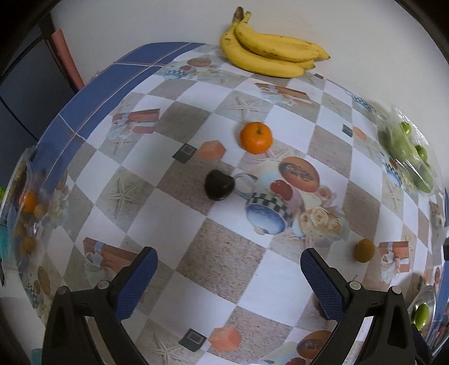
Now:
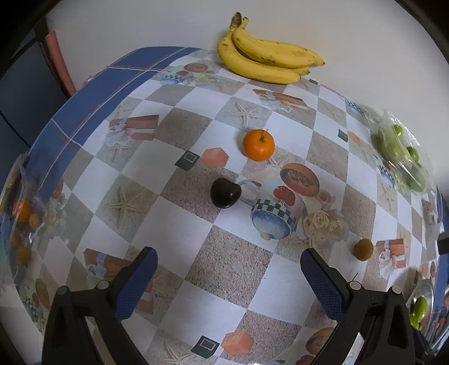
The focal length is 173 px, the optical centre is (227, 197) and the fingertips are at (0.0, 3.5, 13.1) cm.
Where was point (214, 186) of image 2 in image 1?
[208, 178]
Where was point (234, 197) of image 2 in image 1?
[228, 190]
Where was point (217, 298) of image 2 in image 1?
[206, 292]
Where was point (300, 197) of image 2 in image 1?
[298, 192]
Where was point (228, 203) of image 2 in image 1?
[221, 195]
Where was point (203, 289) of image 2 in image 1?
[193, 281]
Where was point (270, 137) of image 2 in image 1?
[268, 130]
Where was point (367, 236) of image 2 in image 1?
[369, 236]
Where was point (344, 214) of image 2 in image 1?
[345, 212]
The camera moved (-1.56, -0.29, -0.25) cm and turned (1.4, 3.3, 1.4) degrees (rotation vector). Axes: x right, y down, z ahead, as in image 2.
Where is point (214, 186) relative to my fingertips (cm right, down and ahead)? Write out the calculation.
Same point in image 1: (208, 178)
Lens distortion: small
Corrected for the turn = (208, 178) rotated by (-1.4, -3.3, -1.4) degrees = (197, 183)
Shift in x = 197 - 214 = -17 px
Pixels from centre = 197 - 227 = -30 px
Depth = (focal length * move right - pixels from centre * move ahead) / shift = (173 * (-1.56) - (-30) * (-0.25)) / (-17) = (-269.88 - 7.5) / (-17) = -277.38 / (-17) = 16.3 cm
Right of the camera = (x - centre x) * depth / focal length = (214 - 227) * 16.3 / 173 = -1.2 cm
Down from the camera = (y - centre y) * depth / focal length = (186 - 197) * 16.3 / 173 = -1.0 cm
From the fingertips = (right, down, depth) - fingertips = (-1.2, -1.0, 16.3) - (0.0, 3.5, 13.1) = (-1.2, -4.5, 3.2) cm
Between the fingers? no
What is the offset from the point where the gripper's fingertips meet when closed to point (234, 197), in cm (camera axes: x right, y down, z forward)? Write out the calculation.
Same point in image 1: (228, 190)
Lens distortion: small
Corrected for the turn = (228, 190) rotated by (-1.4, -3.3, -1.4) degrees = (218, 194)
Shift in x = 218 - 234 = -16 px
Pixels from centre = 218 - 227 = -9 px
Depth = (focal length * move right - pixels from centre * move ahead) / shift = (173 * (-1.56) - (-9) * (-0.25)) / (-16) = (-269.88 - 2.25) / (-16) = -272.13 / (-16) = 17.0 cm
Right of the camera = (x - centre x) * depth / focal length = (234 - 227) * 17.0 / 173 = 0.7 cm
Down from the camera = (y - centre y) * depth / focal length = (197 - 197) * 17.0 / 173 = 0.0 cm
From the fingertips = (right, down, depth) - fingertips = (0.7, 0.0, 17.0) - (0.0, 3.5, 13.1) = (0.7, -3.5, 3.9) cm
Between the fingers? no
